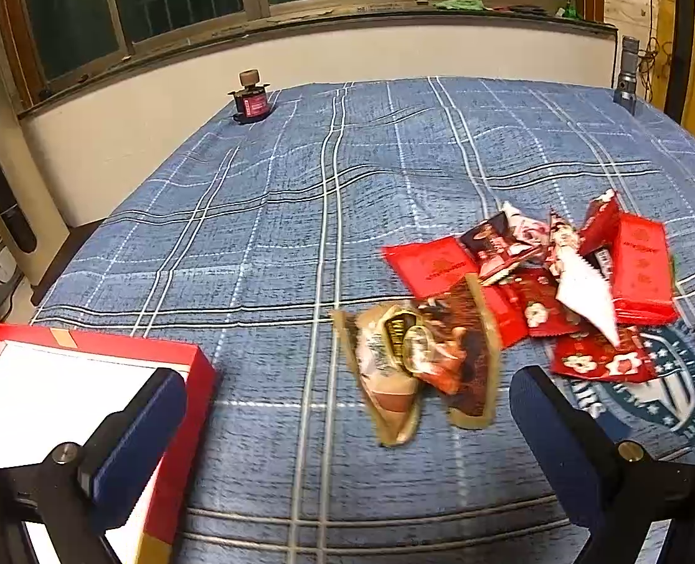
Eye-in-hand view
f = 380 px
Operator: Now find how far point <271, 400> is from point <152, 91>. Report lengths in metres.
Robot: About 1.579m apart.
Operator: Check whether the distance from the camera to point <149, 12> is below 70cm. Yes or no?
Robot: no
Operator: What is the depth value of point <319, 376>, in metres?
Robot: Approximately 0.237m.
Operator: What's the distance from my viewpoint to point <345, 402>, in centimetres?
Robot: Roughly 22.1cm from the viewpoint.
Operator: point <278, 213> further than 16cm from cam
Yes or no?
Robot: yes
